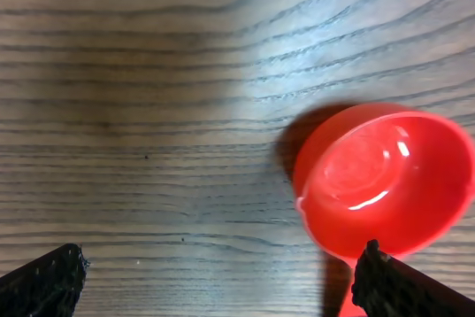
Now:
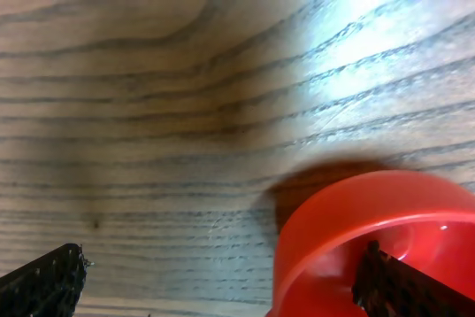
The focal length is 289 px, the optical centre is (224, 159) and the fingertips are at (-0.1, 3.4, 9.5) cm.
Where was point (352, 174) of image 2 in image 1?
[349, 107]
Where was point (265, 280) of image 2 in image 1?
[280, 202]
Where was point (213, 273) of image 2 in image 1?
[239, 197]
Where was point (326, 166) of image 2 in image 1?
[329, 107]
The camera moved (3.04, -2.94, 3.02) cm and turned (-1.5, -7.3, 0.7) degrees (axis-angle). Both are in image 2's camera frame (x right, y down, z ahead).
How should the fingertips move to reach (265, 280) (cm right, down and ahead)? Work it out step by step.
Same point in image 1: (280, 202)
Lens distortion: small
Corrected for the turn = (280, 202) rotated by (1.5, 7.3, -0.7) degrees = (320, 195)
Disparity in y = 195 - 280 = -85 px
Pixels from centre = 195 - 159 = 36 px
Depth = (focal length * move down - pixels from centre * move ahead) / disparity = (289 * (-2.94) - 36 * 3.02) / (-85) = (-849.66 - 108.72) / (-85) = -958.38 / (-85) = 11.3 cm
Right of the camera = (x - centre x) * depth / focal length = (265 - 224) * 11.3 / 289 = 1.6 cm
Down from the camera = (y - centre y) * depth / focal length = (280 - 159) * 11.3 / 289 = 4.7 cm
Offset = (right, down, depth) - fingertips = (1.6, 4.7, 11.3) - (-0.1, 3.4, 9.5) = (1.7, 1.3, 1.8) cm
Between the fingers? no
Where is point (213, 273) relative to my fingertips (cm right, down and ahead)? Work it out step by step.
Same point in image 1: (239, 197)
Lens distortion: small
Corrected for the turn = (239, 197) rotated by (1.5, 7.3, -0.7) degrees = (277, 189)
Disparity in y = 189 - 273 = -84 px
Pixels from centre = 189 - 159 = 30 px
Depth = (focal length * move down - pixels from centre * move ahead) / disparity = (289 * (-2.94) - 30 * 3.02) / (-84) = (-849.66 - 90.6) / (-84) = -940.26 / (-84) = 11.2 cm
Right of the camera = (x - centre x) * depth / focal length = (213 - 224) * 11.2 / 289 = -0.4 cm
Down from the camera = (y - centre y) * depth / focal length = (273 - 159) * 11.2 / 289 = 4.4 cm
Offset = (right, down, depth) - fingertips = (-0.4, 4.4, 11.2) - (-0.1, 3.4, 9.5) = (-0.3, 1.0, 1.7) cm
Between the fingers? maybe
